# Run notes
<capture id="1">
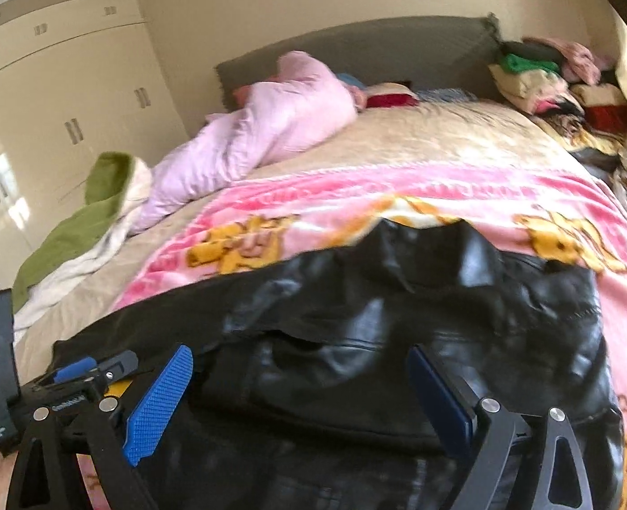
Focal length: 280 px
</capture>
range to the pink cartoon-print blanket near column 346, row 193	21 inches.
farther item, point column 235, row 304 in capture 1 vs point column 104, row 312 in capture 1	Point column 104, row 312 in capture 1.
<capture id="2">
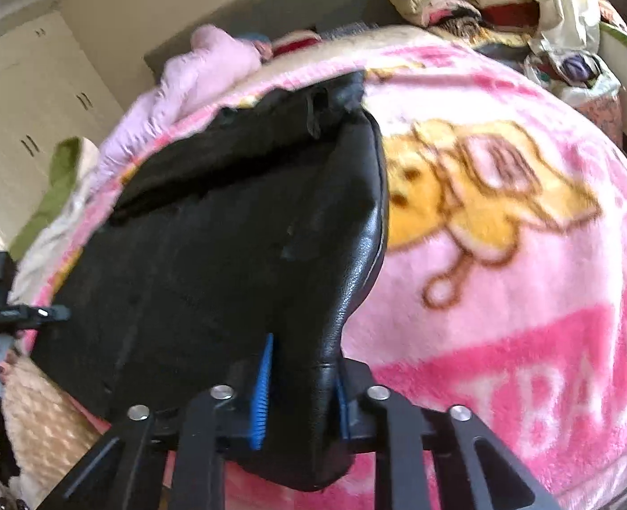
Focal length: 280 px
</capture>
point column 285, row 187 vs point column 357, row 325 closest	Point column 357, row 325.
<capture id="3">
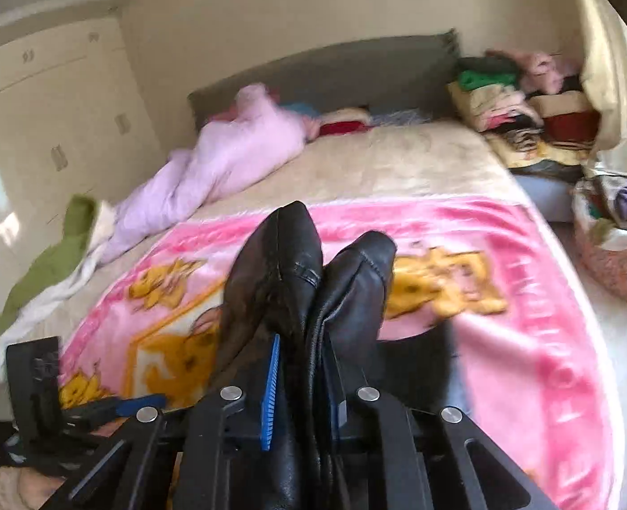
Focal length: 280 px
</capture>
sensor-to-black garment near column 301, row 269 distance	5 inches.
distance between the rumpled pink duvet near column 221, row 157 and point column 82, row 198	23 inches.
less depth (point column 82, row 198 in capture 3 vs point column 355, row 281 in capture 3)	Point column 355, row 281 in capture 3.
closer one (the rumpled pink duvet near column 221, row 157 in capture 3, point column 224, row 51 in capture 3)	The rumpled pink duvet near column 221, row 157 in capture 3.
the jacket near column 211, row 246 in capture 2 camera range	8 inches.
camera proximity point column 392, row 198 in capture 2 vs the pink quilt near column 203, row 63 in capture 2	Point column 392, row 198 in capture 2.
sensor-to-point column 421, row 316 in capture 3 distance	13 inches.
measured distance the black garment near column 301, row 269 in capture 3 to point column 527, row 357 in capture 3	12 inches.
